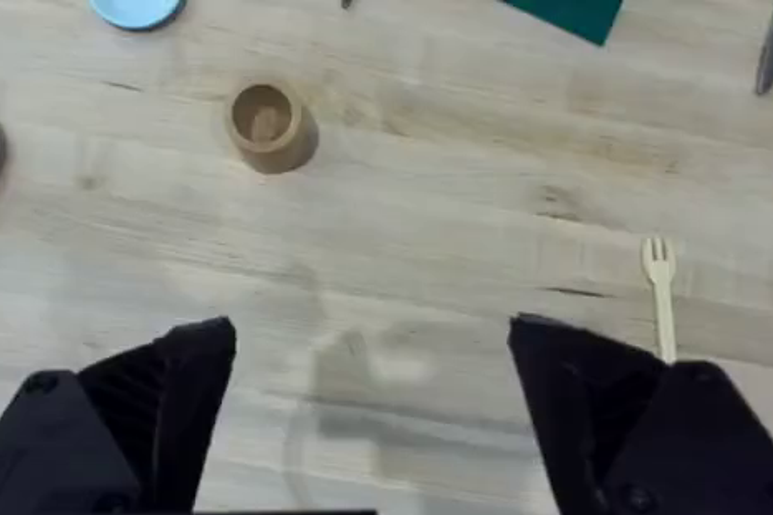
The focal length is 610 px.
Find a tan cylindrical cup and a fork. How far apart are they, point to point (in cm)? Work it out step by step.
Tan cylindrical cup: at (270, 123), depth ≈ 46.8 cm
Fork: at (656, 249), depth ≈ 49.7 cm
Gap across the image ≈ 32.6 cm
Depth gap = 49.7 - 46.8 = 2.9 cm
Distance = √(gap across the image² + depth gap²) = √(32.6² + 2.9²) = 32.7 cm
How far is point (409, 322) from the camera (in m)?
0.486
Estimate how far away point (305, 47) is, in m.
0.503
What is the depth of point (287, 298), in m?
0.484
